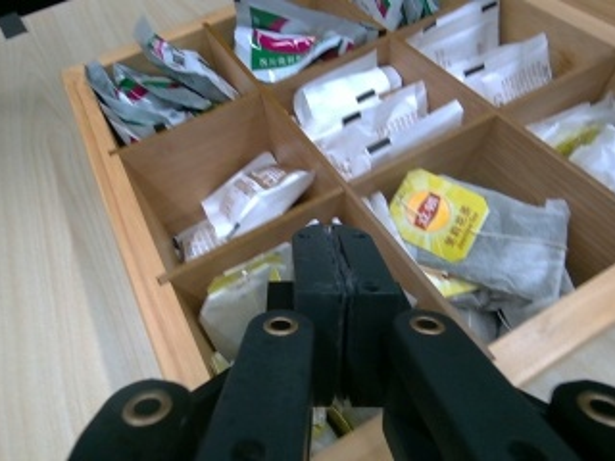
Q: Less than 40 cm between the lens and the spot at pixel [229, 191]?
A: yes
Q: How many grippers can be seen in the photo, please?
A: One gripper
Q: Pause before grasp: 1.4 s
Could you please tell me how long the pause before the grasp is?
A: The pause before the grasp is 1.4 s.
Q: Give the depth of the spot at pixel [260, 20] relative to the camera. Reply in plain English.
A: From the lens, the spot at pixel [260, 20] is about 21.9 cm away.
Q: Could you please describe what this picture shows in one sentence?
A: A black gripper is held over a wooden box divided into compartments, which hold tea bags and various small sachets, on a light wood-grain surface.
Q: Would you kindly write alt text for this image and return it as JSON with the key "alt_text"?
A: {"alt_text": "Black gripper above a divided wooden box filled with tea bags and small packets"}
